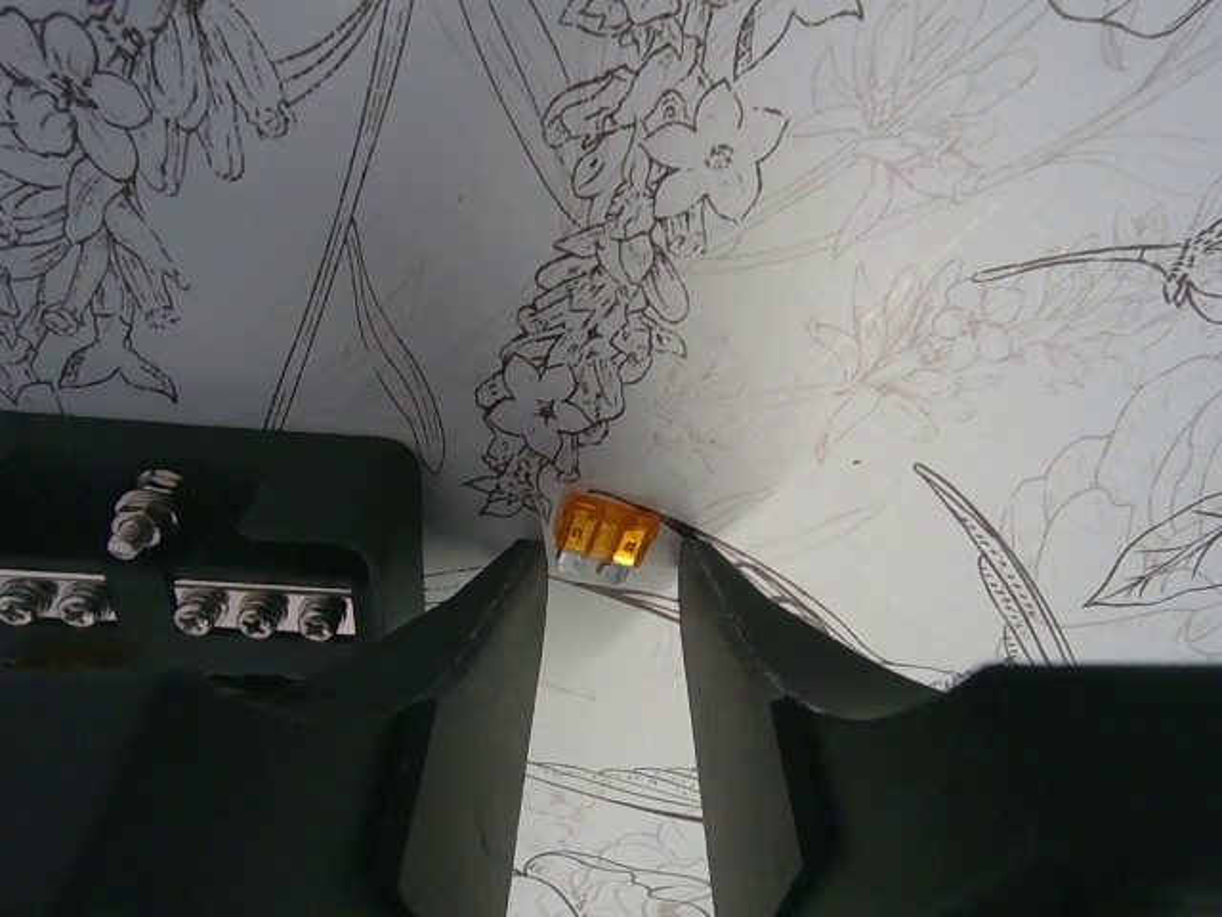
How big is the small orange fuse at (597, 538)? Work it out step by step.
Real span ≈ 1.8 cm
Edge pixels: (557, 527), (645, 552)
Span in the image = √((645 − 557)² + (552 − 527)²) = 91 px
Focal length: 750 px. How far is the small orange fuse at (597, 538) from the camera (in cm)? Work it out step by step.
Depth = focal length × real span ÷ span in the image = 750 × 1.8 ÷ 91 = 14.8 cm
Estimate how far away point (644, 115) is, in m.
0.11
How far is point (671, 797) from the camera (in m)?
0.19
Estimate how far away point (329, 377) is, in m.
0.13
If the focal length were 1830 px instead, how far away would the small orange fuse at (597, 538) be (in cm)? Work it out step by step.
Depth = focal length × real span ÷ span in the image = 1830 × 1.8 ÷ 91 = 36.2 cm
